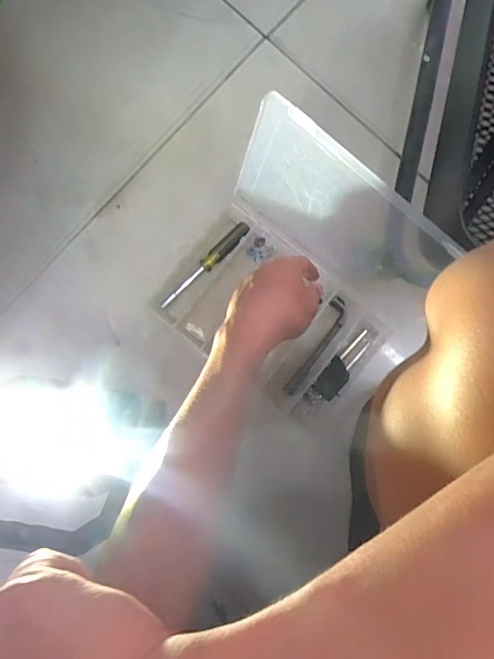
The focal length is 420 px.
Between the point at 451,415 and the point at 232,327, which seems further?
the point at 232,327

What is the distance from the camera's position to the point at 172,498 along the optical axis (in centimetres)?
33.8

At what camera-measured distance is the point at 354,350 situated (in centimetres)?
56.6

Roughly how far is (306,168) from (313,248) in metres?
0.117

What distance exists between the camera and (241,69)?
56.2 centimetres

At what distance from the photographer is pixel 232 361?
356mm

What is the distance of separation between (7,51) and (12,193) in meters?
0.175

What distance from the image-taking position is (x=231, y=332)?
1.231 feet

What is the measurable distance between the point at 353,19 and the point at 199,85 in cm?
24.5

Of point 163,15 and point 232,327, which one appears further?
point 163,15

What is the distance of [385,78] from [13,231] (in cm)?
55.0

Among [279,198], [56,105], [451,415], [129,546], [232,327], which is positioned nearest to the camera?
[451,415]

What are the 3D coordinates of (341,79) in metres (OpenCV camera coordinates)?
(0.134, -0.353, 0.592)

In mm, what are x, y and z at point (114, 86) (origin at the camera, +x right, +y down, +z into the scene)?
(-179, -329, 569)

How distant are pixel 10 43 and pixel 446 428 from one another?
25.65 inches

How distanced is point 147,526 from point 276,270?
0.248 m

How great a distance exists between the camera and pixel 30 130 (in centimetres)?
54.9

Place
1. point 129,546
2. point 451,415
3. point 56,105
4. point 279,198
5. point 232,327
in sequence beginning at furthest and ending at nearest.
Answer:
point 56,105 → point 279,198 → point 232,327 → point 129,546 → point 451,415

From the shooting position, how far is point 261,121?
428mm

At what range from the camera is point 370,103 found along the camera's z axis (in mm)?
588

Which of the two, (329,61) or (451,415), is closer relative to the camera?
(451,415)

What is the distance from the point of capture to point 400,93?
0.589 m

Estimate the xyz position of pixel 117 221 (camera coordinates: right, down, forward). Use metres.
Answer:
(-0.173, -0.144, 0.562)
